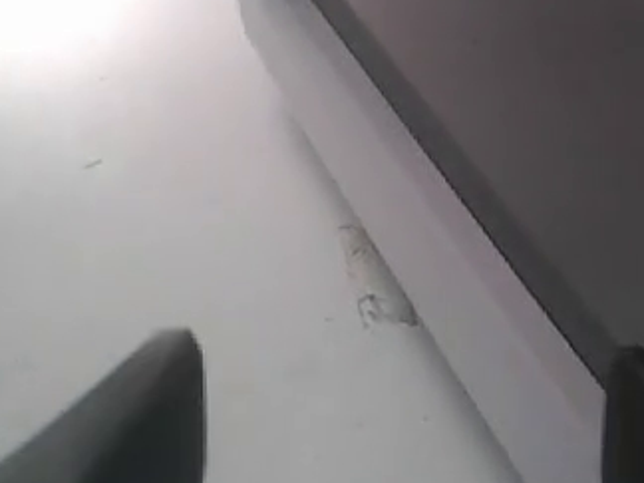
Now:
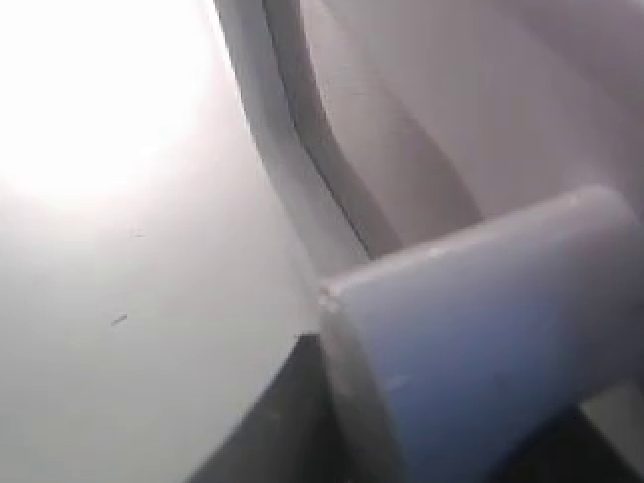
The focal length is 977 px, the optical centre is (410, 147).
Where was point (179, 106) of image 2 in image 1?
out of view
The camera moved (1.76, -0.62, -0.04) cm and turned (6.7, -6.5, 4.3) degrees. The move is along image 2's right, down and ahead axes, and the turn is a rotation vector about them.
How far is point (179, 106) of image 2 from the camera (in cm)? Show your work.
Match in image 1: out of view, so can't triangulate
Depth ≈ 52.2 cm
